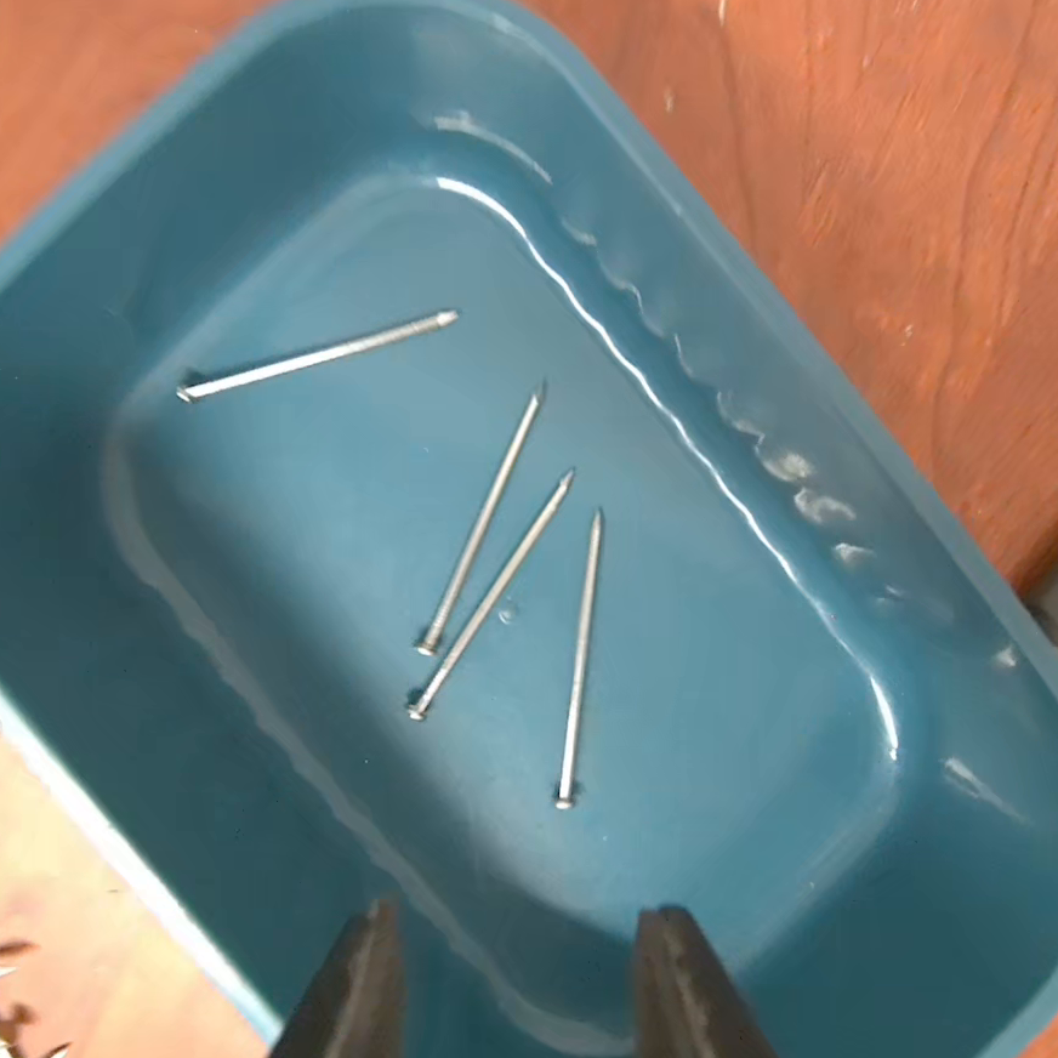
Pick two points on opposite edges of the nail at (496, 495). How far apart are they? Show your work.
Actual size: about 7.2 cm
Opposite edges: (423, 653), (544, 393)
Size in pixels = sqrt((544 - 423)^2 + (653 - 393)^2) = 287 px
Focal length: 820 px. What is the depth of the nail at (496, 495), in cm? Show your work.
Depth = focal length * actual size / size in pixels = 820 * 7.2 / 287 = 20.6 cm
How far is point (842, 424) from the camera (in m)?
0.163
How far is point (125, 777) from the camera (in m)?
0.167
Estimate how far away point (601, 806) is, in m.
0.222
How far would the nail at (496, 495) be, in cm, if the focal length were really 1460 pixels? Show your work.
Depth = focal length * actual size / size in pixels = 1460 * 7.2 / 287 = 36.6 cm
